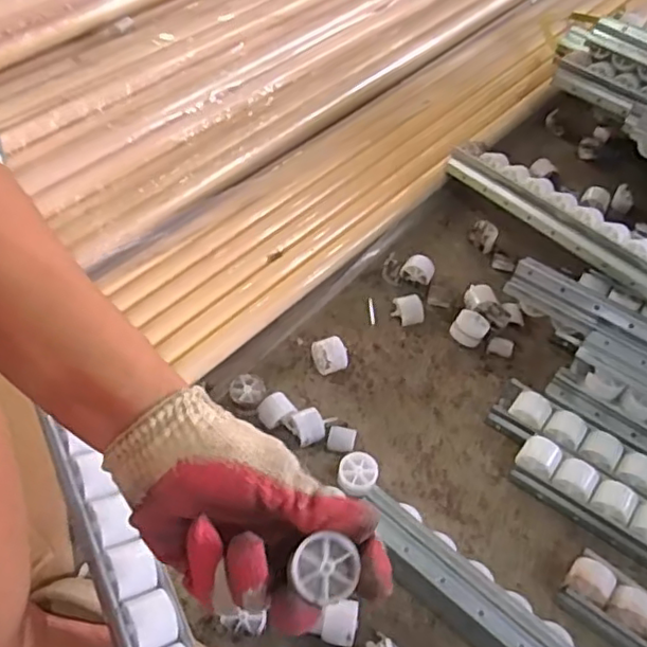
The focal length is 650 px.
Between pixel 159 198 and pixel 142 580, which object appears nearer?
pixel 142 580

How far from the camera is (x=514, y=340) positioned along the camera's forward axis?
71.2cm

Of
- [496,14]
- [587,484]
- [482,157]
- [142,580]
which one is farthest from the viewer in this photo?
[496,14]

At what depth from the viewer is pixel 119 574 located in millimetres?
409

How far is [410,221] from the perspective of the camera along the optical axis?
80.7 centimetres

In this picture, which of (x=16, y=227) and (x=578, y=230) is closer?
(x=16, y=227)

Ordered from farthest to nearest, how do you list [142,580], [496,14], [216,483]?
[496,14] > [142,580] > [216,483]

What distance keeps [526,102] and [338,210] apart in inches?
14.71

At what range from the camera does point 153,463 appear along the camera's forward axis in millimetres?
338

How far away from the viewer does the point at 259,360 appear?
2.239 ft

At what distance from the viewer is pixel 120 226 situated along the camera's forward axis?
73.2 cm

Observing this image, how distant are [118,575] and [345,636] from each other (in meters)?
0.189

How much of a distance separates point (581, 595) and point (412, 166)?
571 millimetres

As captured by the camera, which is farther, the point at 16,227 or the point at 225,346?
the point at 225,346

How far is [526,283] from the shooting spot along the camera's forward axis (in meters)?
0.661

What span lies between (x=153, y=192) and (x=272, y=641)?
49.9cm

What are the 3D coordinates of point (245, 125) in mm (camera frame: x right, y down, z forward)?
(-101, -255, 854)

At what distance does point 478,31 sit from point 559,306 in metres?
0.618

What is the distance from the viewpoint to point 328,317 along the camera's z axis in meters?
0.721

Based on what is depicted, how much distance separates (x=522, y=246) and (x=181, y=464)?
1.844 feet

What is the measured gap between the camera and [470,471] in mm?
611

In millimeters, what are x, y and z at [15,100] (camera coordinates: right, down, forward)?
(-334, -242, 720)

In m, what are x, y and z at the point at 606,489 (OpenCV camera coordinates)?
(0.247, 0.146, 0.559)
